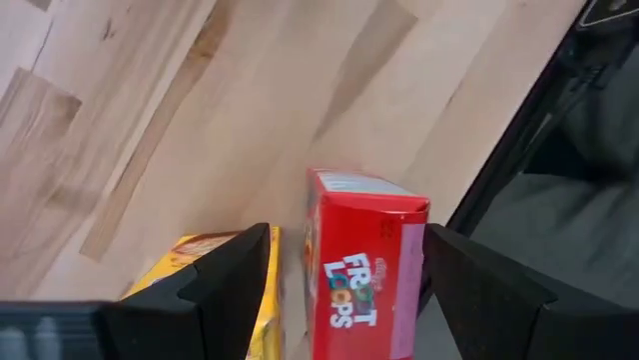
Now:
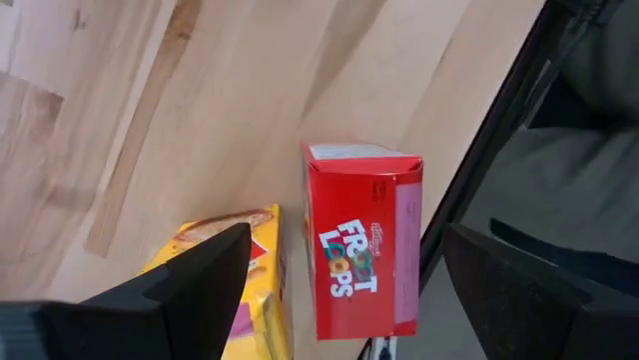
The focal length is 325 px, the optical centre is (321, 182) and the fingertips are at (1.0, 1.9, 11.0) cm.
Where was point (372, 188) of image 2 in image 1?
[380, 225]
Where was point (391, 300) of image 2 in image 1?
[389, 335]
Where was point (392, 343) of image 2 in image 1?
out of view
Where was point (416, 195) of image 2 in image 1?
[421, 235]
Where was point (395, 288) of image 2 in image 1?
[394, 324]
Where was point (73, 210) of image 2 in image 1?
[74, 211]
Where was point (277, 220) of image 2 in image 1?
[277, 242]
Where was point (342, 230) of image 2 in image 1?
[347, 262]
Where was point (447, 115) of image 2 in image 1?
[451, 155]
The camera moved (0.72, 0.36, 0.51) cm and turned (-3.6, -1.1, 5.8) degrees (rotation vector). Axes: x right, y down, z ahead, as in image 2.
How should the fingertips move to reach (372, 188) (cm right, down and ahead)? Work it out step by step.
Same point in image 1: (380, 225)
Lens distortion: small
Corrected for the turn = (380, 225) rotated by (3.6, 1.1, -5.8) degrees = (389, 198)
Disparity in x = 389 - 372 = 17 px
Pixels from centre = 389 - 321 = 68 px
Depth = (focal length * move right - pixels from centre * move ahead) / disparity = (325 * 0.72 - 68 * 0.51) / 17 = (234 - 34.68) / 17 = 199.32 / 17 = 11.7 cm
Right of the camera = (x - centre x) * depth / focal length = (372 - 321) * 11.7 / 325 = 1.8 cm
Down from the camera = (y - centre y) * depth / focal length = (188 - 182) * 11.7 / 325 = 0.2 cm
Offset = (right, down, depth) - fingertips = (1.8, 0.2, 11.7) - (1.0, 1.9, 11.0) = (0.8, -1.7, 0.7) cm
Between the fingers? maybe
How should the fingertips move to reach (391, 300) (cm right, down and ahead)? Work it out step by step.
Same point in image 1: (389, 335)
Lens distortion: small
Corrected for the turn = (389, 335) rotated by (3.6, 1.1, -5.8) degrees = (407, 304)
Disparity in x = 407 - 391 = 16 px
Pixels from centre = 407 - 321 = 86 px
Depth = (focal length * move right - pixels from centre * move ahead) / disparity = (325 * 0.72 - 86 * 0.51) / 16 = (234 - 43.86) / 16 = 190.14 / 16 = 11.9 cm
Right of the camera = (x - centre x) * depth / focal length = (391 - 321) * 11.9 / 325 = 2.6 cm
Down from the camera = (y - centre y) * depth / focal length = (300 - 182) * 11.9 / 325 = 4.3 cm
Offset = (right, down, depth) - fingertips = (2.6, 4.3, 11.9) - (1.0, 1.9, 11.0) = (1.6, 2.4, 0.9) cm
Between the fingers? no
